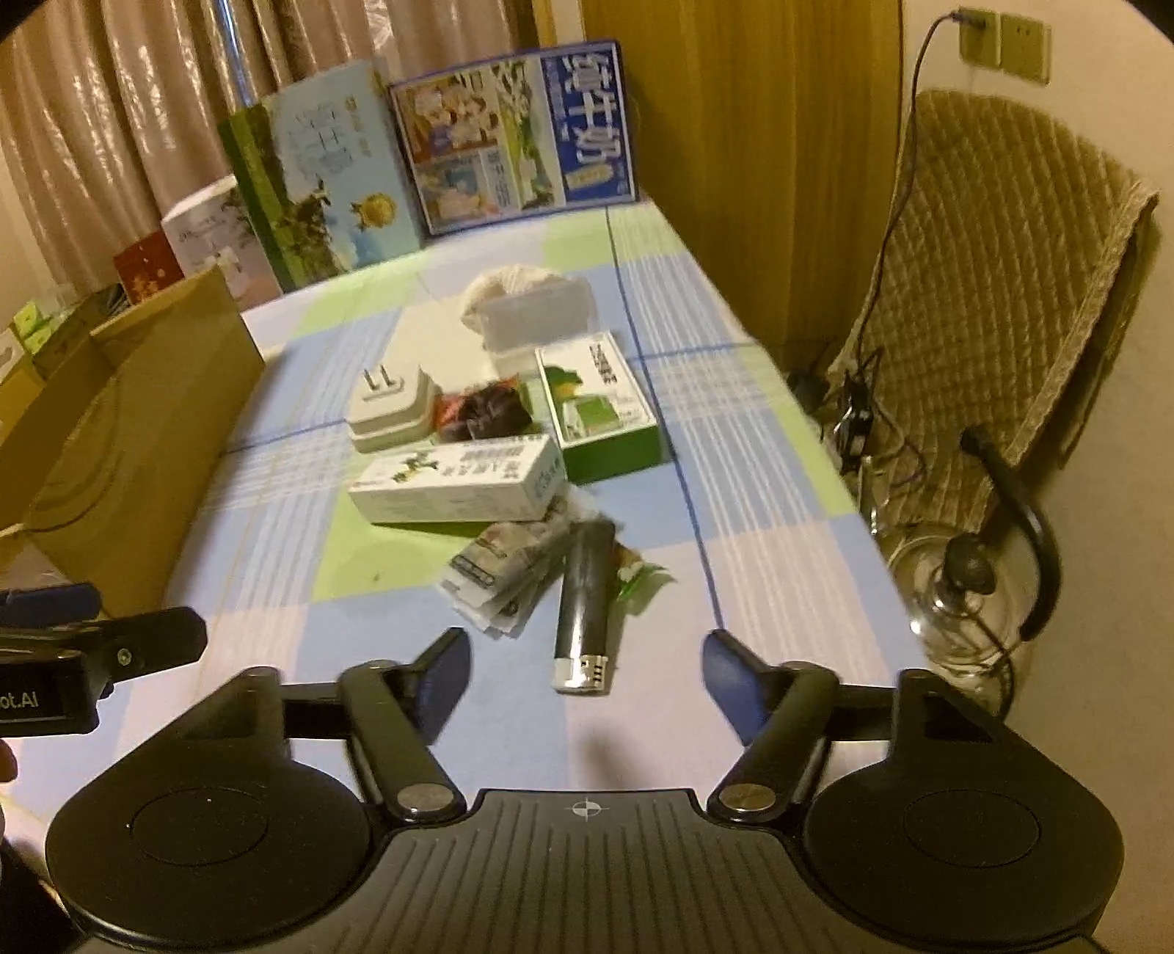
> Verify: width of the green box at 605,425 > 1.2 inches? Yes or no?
Yes.
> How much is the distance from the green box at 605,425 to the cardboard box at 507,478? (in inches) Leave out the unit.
2.8
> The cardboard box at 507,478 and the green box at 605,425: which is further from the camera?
green box
